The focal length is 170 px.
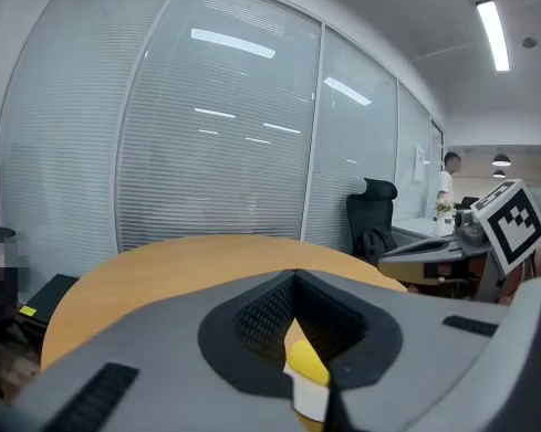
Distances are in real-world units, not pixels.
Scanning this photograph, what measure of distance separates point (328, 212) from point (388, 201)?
0.584m

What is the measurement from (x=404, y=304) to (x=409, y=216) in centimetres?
226.3

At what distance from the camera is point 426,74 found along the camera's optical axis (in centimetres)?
135.6

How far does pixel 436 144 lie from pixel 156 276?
357.4 centimetres

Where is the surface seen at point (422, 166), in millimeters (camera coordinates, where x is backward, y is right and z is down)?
(-1595, 1982, -598)

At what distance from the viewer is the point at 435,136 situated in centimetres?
172.2

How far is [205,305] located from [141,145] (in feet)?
3.029

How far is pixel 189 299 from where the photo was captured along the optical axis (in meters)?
0.084

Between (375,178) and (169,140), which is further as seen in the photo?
(375,178)

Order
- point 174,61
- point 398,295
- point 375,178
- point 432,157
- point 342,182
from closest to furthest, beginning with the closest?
point 398,295 → point 174,61 → point 342,182 → point 375,178 → point 432,157

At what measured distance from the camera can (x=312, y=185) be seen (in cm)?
103.2

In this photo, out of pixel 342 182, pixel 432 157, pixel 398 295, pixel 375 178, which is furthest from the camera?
pixel 432 157

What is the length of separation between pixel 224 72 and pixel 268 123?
0.379m

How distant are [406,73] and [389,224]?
1.980 m

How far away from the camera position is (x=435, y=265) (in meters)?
0.118

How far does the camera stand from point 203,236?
855 mm

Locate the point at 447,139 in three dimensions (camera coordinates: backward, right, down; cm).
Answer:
(-187.6, 329.4, -132.5)

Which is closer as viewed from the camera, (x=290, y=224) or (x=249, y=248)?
(x=249, y=248)

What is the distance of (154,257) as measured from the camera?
58.5cm

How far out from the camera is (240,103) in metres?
0.773

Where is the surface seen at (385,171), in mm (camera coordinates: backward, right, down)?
(-1286, 1063, -389)

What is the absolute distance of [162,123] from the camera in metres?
0.680

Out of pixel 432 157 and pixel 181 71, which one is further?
pixel 432 157
